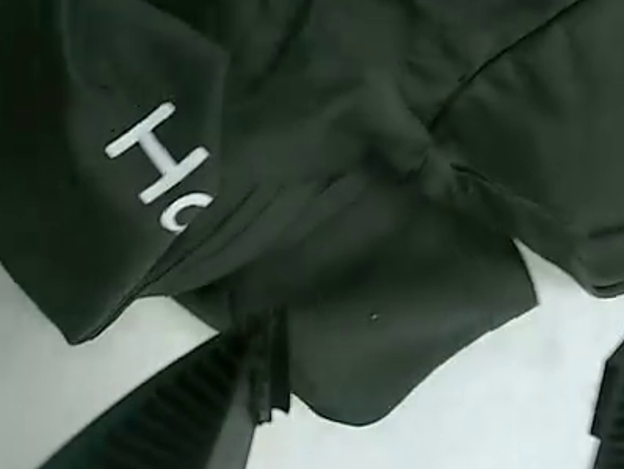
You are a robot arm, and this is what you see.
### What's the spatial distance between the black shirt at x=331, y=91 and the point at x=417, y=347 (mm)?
They're about 82 mm apart.

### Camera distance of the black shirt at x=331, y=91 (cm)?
Depth: 20.4 cm.

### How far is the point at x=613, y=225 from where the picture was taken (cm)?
It's roughly 21.8 cm from the lens.

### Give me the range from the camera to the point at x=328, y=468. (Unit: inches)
I'd say 9.6 in.

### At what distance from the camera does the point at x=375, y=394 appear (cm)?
Estimated at 22.1 cm.

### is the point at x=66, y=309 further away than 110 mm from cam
Yes.

